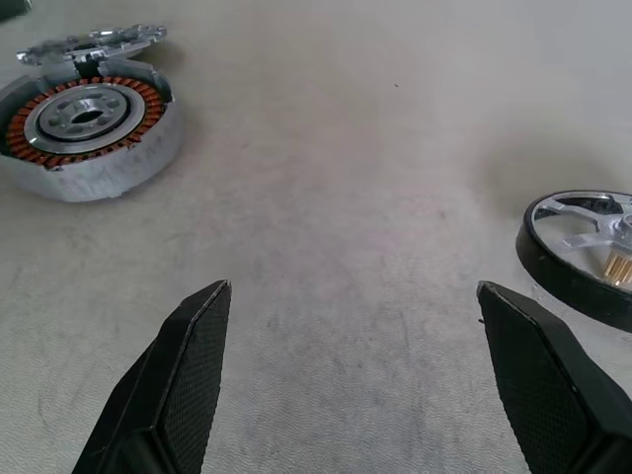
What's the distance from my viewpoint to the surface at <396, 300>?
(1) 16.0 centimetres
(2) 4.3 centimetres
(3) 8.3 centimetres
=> (1) 16.0 centimetres
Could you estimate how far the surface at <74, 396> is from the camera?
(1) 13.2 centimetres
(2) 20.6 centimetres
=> (1) 13.2 centimetres
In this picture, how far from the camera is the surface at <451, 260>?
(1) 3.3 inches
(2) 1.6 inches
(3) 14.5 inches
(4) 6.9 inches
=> (4) 6.9 inches
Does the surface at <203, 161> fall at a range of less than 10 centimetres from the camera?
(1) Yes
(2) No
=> (2) No
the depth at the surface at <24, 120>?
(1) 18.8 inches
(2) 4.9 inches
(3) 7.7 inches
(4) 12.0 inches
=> (3) 7.7 inches
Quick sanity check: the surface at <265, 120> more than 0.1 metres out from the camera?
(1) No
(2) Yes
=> (2) Yes
